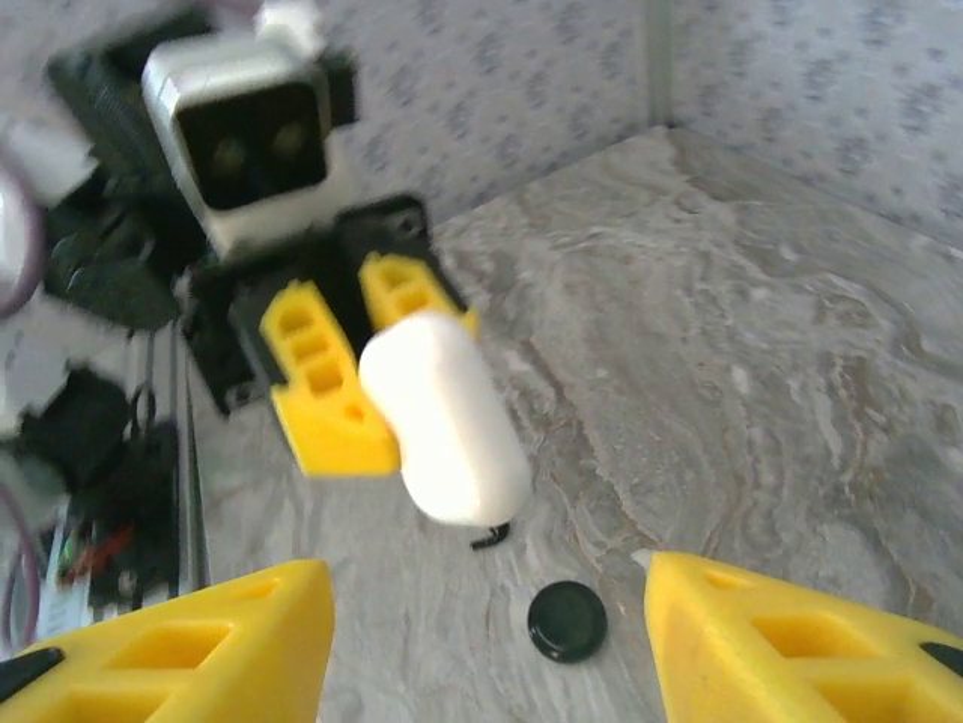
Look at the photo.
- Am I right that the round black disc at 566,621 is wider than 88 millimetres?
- no
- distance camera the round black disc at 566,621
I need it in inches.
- 14.1 inches
